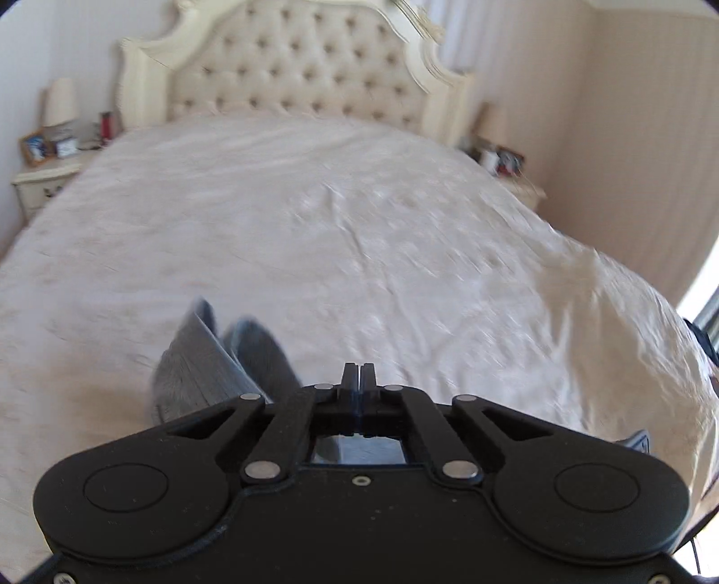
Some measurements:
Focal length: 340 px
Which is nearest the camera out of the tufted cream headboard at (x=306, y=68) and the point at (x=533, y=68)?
the tufted cream headboard at (x=306, y=68)
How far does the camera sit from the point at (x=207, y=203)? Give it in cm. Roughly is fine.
approximately 71 centimetres
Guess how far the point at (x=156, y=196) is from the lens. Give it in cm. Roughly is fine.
approximately 69 centimetres
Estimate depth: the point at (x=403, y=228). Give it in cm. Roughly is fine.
approximately 81 centimetres
